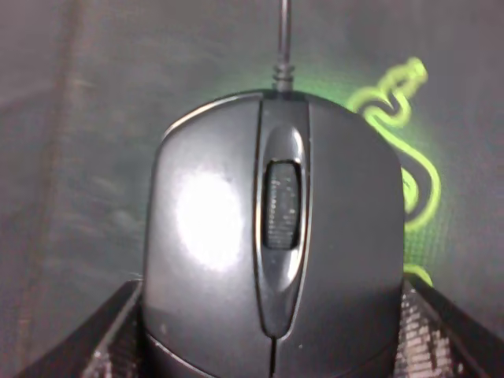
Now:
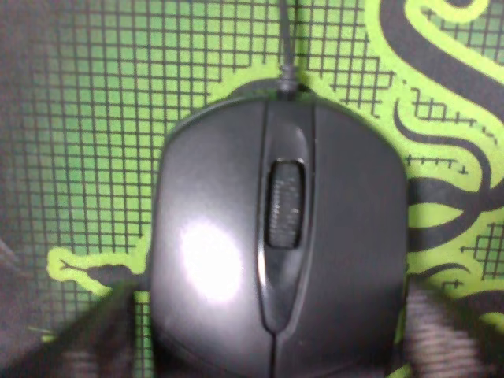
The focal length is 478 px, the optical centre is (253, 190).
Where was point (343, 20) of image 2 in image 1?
hidden
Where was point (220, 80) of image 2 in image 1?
hidden
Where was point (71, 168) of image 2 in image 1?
hidden
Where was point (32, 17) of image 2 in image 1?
[175, 92]
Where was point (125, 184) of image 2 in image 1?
hidden
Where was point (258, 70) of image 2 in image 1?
hidden
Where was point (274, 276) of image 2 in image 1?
moved
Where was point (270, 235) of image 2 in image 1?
moved
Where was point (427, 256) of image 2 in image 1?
hidden
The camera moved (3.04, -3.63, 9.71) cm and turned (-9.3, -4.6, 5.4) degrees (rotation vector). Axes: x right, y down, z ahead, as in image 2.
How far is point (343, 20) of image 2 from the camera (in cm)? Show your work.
Match in image 1: hidden, so can't triangulate
Estimated depth: about 12.1 cm
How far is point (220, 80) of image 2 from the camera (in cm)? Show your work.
Match in image 1: hidden, so can't triangulate
Estimated depth: about 12.5 cm
